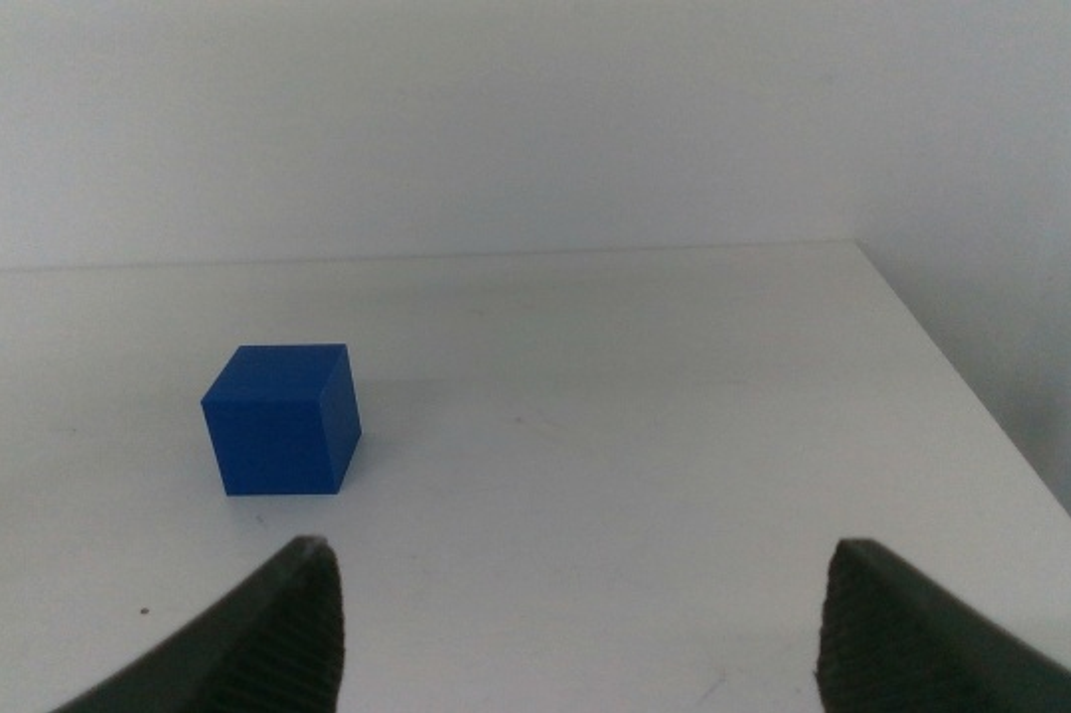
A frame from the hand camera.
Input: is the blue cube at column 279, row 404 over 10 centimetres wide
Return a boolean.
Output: False
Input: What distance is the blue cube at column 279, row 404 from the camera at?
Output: 38.7 centimetres.
